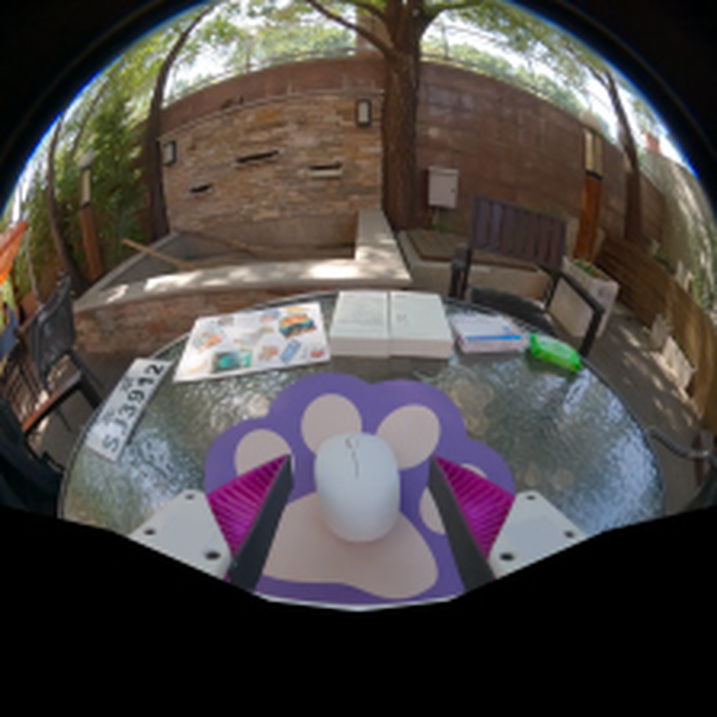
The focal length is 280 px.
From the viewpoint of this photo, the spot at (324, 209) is 104.5 in away.
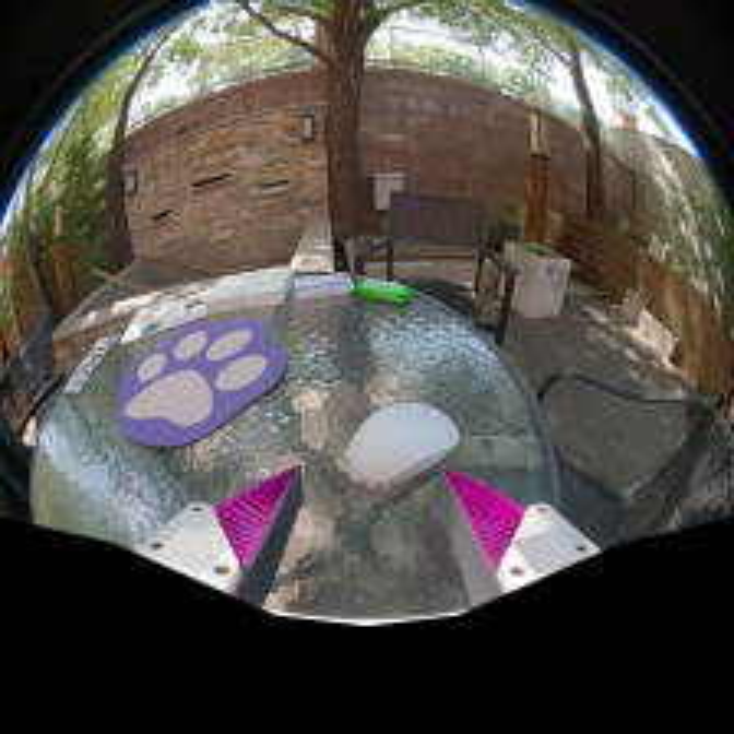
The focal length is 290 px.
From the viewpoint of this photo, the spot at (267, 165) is 91.2 in away.
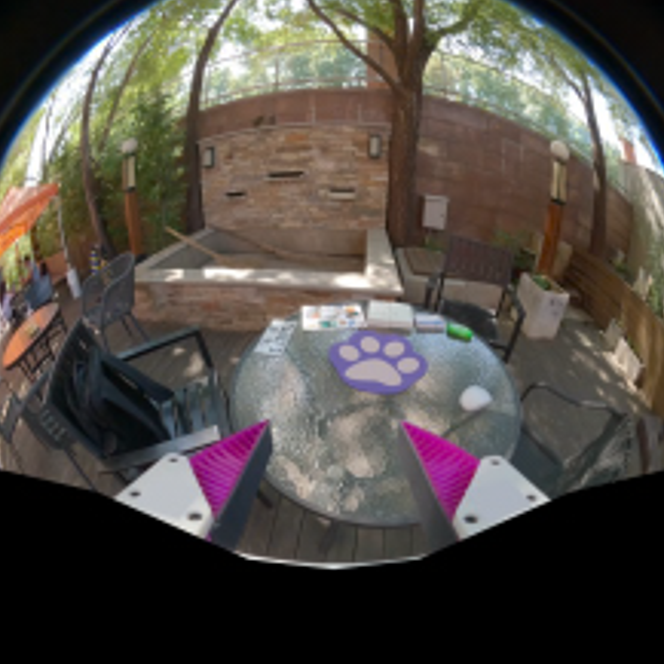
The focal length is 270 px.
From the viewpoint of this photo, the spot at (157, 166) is 93.6 in away.
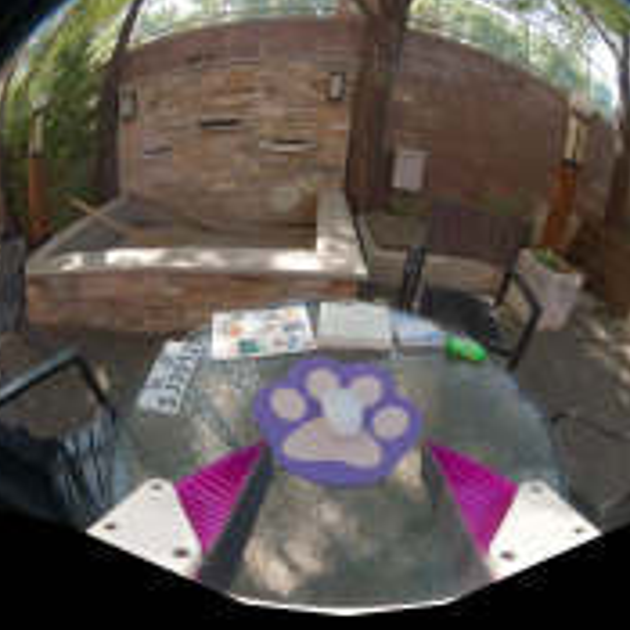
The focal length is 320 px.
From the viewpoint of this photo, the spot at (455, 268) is 94.1 in away.
